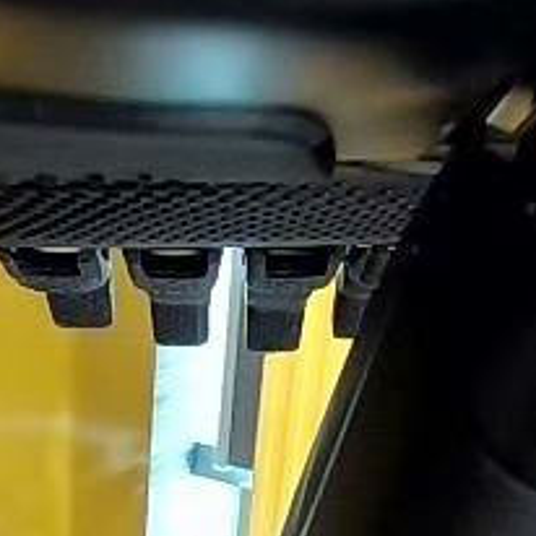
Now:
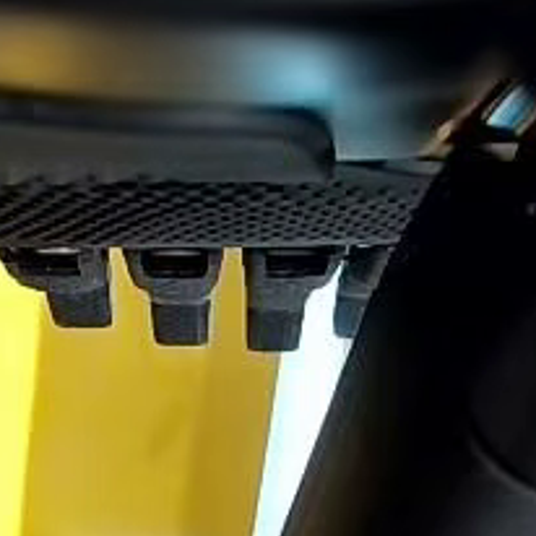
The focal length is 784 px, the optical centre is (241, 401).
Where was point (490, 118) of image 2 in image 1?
on the gripper
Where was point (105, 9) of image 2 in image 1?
on the gripper
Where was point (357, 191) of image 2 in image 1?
on the gripper
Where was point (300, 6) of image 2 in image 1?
on the gripper
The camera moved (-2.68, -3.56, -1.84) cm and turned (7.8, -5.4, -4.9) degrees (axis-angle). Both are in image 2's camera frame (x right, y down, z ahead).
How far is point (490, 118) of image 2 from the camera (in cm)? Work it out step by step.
In image 1: it moves with the camera, so can't triangulate
Depth by eye ≈ 6.0 cm
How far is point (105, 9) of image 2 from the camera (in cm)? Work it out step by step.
In image 1: it moves with the camera, so can't triangulate
Depth by eye ≈ 4.8 cm
